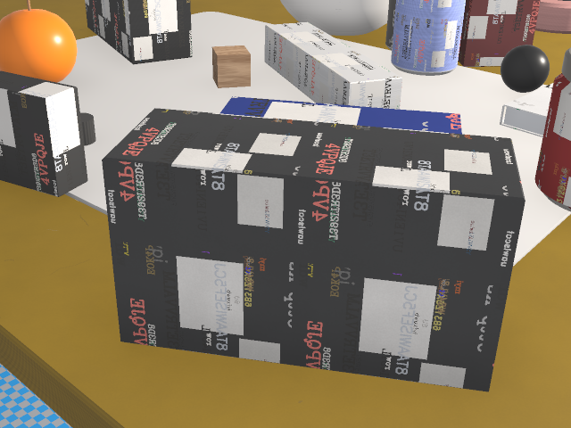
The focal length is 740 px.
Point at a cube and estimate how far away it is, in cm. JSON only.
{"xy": [231, 66], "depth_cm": 67.0}
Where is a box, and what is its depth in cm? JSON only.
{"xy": [315, 243], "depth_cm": 30.4}
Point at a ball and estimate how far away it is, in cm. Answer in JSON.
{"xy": [525, 69], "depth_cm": 65.5}
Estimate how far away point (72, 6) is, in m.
0.97
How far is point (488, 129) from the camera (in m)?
0.60
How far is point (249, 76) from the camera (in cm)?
67.8
